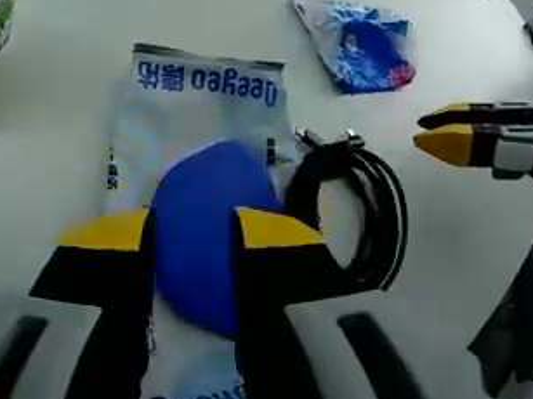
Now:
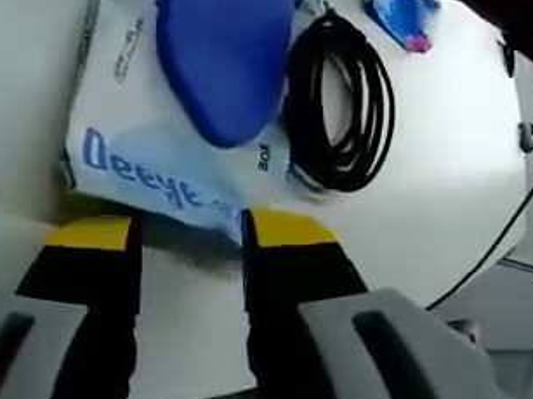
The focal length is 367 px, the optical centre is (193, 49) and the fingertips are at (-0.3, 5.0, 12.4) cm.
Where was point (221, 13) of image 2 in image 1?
[207, 237]
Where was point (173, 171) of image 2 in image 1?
[224, 383]
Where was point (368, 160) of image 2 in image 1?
[391, 250]
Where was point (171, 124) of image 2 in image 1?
[206, 351]
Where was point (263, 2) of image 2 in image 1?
[238, 189]
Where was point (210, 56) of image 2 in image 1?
[214, 281]
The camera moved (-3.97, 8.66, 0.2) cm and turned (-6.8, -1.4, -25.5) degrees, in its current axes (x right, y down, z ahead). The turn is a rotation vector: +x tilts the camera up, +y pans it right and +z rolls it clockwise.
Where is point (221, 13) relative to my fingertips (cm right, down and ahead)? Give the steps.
In image 1: (207, 237)
Lens distortion: too large to triangulate
Depth by eye ≈ 17.2 cm
Right of the camera = (x - centre x) * depth / focal length = (221 - 193) * 17.2 / 367 = 1.3 cm
Down from the camera = (y - centre y) * depth / focal length = (13 - 49) * 17.2 / 367 = -1.7 cm
Offset = (right, down, depth) - fingertips = (1.3, -1.7, 17.2) - (-0.3, 5.0, 12.4) = (1.6, -6.7, 4.8) cm
Between the fingers? no
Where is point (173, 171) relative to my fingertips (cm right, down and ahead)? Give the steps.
In image 1: (224, 383)
Lens distortion: too large to triangulate
Depth by eye ≈ 13.2 cm
Right of the camera ≈ -0.8 cm
Down from the camera ≈ 4.6 cm
Offset = (right, down, depth) - fingertips = (-0.8, 4.6, 13.2) - (-0.3, 5.0, 12.4) = (-0.5, -0.4, 0.8) cm
Between the fingers? maybe
